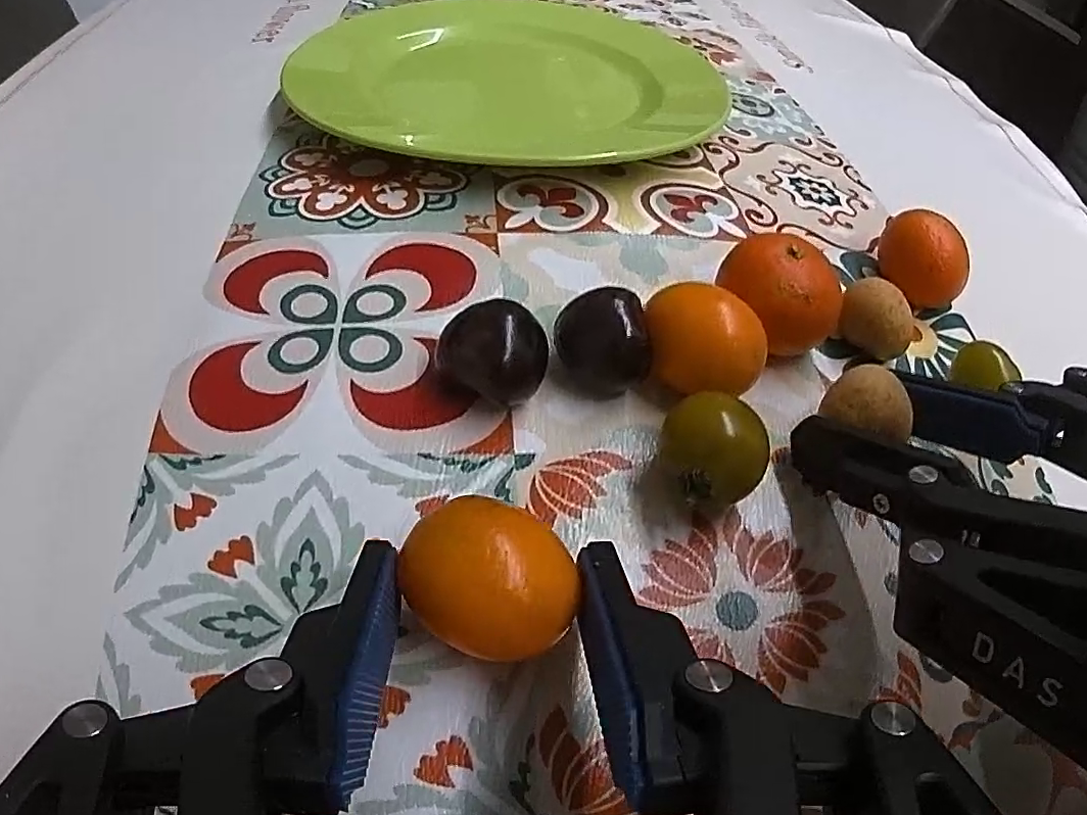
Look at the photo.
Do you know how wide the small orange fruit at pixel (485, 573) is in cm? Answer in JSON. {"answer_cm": 3.3}
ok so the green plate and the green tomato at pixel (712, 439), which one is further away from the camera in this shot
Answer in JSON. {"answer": "green plate"}
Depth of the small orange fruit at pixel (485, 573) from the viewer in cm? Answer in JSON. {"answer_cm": 10.3}
